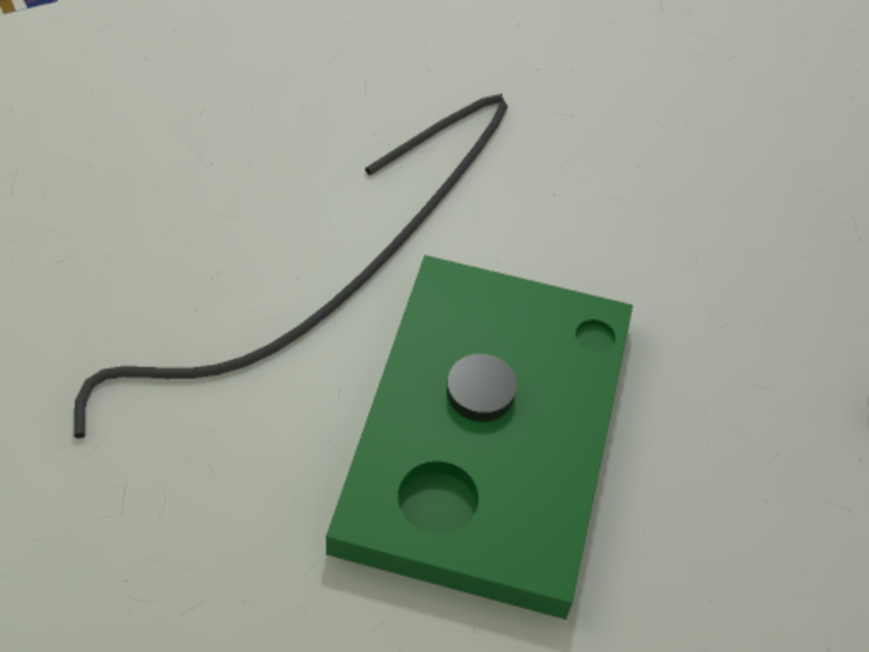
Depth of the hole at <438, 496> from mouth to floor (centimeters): 1.2 cm
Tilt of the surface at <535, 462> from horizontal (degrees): 0 degrees
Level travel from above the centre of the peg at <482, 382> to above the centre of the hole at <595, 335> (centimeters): 7.3 cm
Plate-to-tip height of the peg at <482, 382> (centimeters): 1.0 cm
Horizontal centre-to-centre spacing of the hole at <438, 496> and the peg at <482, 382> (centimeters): 6.4 cm
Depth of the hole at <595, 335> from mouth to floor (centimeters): 0.5 cm
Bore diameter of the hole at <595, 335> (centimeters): 2.2 cm
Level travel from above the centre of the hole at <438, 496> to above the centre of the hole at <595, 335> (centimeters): 12.9 cm
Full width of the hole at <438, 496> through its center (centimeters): 3.9 cm
